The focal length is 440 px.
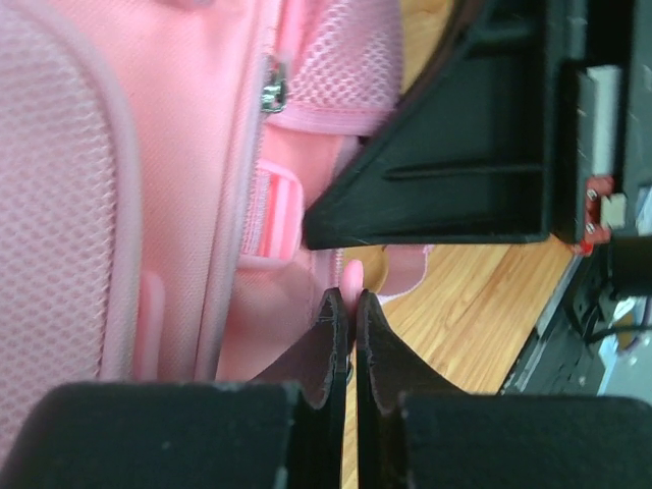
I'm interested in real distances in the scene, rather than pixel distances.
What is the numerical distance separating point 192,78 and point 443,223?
89mm

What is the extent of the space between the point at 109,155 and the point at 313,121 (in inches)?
2.66

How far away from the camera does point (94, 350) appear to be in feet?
0.335

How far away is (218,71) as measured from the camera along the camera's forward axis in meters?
0.127

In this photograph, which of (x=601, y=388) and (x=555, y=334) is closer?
(x=555, y=334)

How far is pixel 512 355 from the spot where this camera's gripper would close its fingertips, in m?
0.227

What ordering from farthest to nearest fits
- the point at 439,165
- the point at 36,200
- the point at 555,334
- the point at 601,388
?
the point at 601,388, the point at 555,334, the point at 439,165, the point at 36,200

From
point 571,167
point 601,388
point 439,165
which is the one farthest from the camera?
point 601,388

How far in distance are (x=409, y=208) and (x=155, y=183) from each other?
78 mm

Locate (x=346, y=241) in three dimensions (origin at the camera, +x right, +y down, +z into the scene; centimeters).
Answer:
(0.7, -0.1, 15.3)

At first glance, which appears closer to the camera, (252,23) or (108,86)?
(108,86)

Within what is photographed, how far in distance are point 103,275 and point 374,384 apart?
0.067 m

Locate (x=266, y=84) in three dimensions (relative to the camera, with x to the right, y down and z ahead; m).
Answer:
(-0.018, -0.049, 0.135)

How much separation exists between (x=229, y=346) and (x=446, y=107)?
100 millimetres

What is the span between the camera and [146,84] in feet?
0.387

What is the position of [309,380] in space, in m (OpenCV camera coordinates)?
(-0.003, 0.024, 0.078)

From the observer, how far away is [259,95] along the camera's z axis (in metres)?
0.132

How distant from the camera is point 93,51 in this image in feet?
0.327

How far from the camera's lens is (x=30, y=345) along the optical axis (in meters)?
0.096

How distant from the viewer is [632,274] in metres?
0.395

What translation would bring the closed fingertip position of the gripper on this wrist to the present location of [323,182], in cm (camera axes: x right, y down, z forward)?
(-1.0, -4.0, 0.6)

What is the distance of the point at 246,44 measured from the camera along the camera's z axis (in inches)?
5.20

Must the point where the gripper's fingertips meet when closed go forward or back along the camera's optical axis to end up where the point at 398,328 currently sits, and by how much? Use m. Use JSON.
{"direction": "forward", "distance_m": 0.103}

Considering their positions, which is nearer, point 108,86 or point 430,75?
point 108,86

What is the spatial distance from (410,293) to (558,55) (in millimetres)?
168

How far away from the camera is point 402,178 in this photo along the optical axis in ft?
0.473

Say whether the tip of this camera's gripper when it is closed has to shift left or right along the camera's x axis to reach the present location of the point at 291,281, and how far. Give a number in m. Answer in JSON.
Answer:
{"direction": "left", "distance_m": 0.020}
